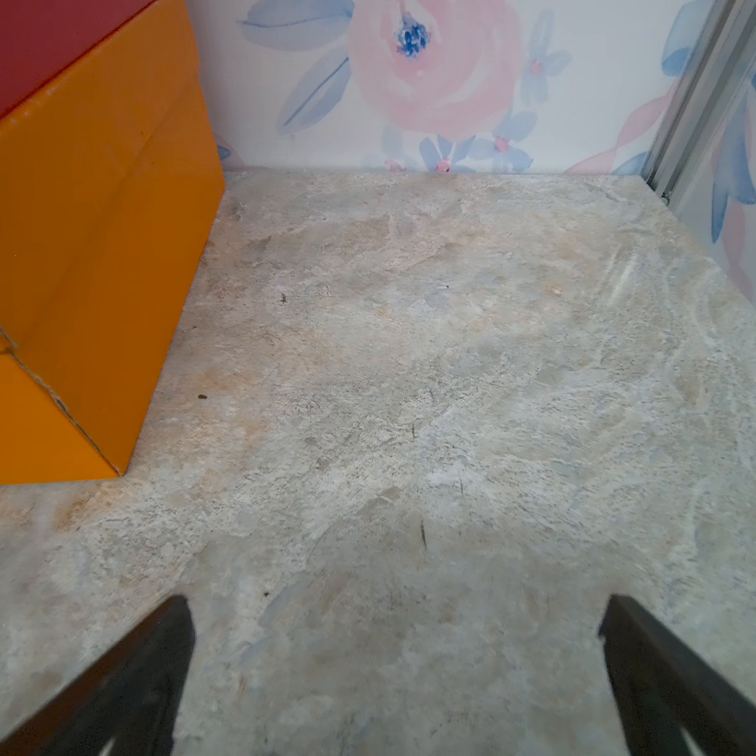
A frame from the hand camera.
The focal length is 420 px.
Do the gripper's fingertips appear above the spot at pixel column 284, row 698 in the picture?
yes
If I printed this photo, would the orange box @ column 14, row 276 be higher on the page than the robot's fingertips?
yes
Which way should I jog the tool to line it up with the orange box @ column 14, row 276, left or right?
left
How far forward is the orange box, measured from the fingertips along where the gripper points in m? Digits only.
0.064
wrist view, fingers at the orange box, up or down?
up
